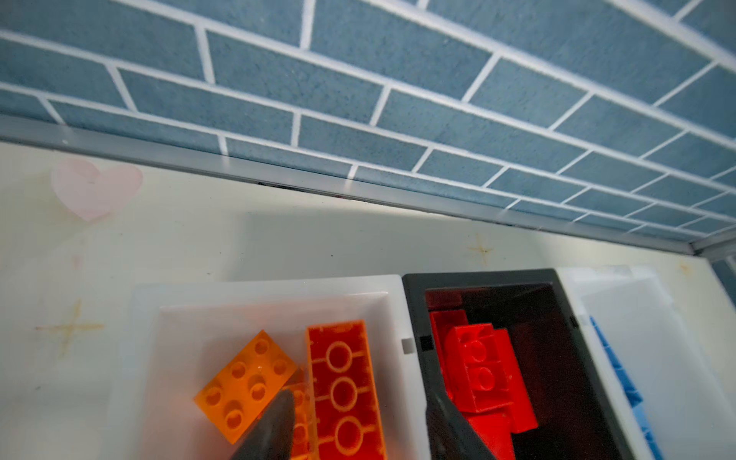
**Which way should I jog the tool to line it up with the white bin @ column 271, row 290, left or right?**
Going by the photo, left.

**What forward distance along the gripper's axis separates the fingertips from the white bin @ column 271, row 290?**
The white bin @ column 271, row 290 is 3.5 centimeters ahead.

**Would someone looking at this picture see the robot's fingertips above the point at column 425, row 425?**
Yes.

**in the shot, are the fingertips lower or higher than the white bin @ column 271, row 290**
In the shot, the fingertips appear lower than the white bin @ column 271, row 290.

